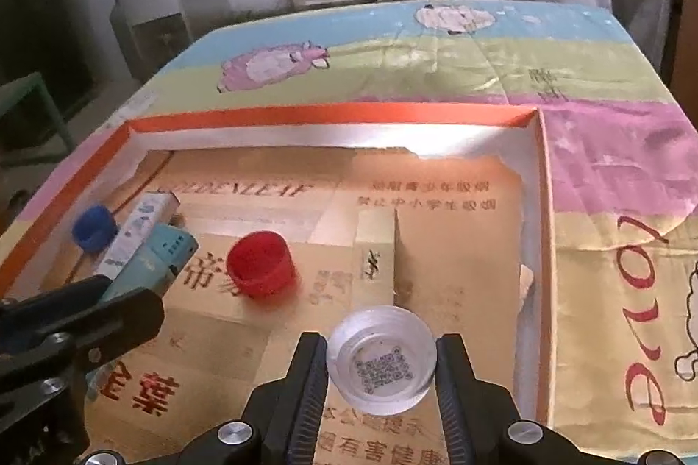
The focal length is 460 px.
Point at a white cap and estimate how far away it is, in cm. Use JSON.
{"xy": [382, 354], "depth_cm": 12.5}
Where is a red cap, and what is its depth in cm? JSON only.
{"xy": [260, 264], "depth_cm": 20.3}
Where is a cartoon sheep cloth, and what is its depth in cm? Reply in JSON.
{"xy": [268, 65], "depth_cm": 42.0}
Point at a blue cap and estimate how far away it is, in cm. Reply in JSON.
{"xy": [96, 227], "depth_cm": 23.4}
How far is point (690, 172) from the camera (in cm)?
23.3
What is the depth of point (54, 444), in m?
0.07
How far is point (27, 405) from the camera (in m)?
0.07
